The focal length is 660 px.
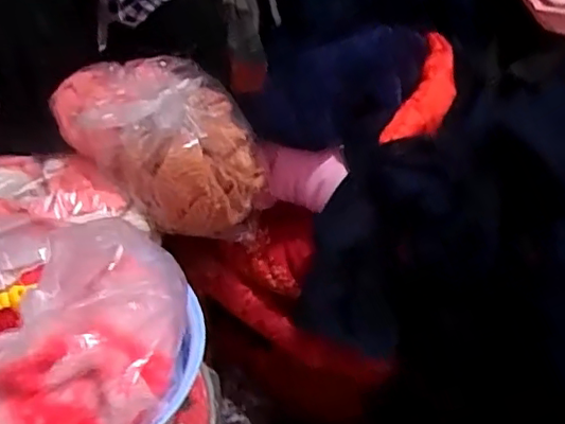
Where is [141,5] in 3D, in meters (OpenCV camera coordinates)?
(-0.169, -0.247, 0.789)

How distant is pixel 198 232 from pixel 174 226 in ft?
0.12

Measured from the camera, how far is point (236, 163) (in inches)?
30.02

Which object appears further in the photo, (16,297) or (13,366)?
(16,297)

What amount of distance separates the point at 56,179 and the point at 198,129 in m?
0.17

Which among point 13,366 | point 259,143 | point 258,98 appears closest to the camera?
point 13,366

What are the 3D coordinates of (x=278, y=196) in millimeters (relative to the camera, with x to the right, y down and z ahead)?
(-5, -19, 826)

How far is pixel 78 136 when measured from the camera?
713 mm

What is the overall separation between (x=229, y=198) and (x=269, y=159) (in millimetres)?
78

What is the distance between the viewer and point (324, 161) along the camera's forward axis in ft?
2.55

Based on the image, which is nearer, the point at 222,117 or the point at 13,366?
the point at 13,366

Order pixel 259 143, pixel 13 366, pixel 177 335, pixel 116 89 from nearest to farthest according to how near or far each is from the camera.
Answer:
1. pixel 13 366
2. pixel 177 335
3. pixel 116 89
4. pixel 259 143

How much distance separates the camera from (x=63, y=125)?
2.394ft

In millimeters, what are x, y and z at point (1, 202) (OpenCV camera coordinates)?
(-299, -10, 699)

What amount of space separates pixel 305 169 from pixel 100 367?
38.7 centimetres

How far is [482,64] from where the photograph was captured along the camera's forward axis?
741 mm

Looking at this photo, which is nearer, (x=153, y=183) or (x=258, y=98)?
(x=153, y=183)

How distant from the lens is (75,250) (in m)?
0.53

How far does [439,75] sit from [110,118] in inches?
14.01

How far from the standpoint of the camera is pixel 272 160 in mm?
799

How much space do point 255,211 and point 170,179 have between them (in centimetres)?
16.0

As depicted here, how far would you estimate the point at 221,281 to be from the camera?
0.89m

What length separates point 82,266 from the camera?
532mm
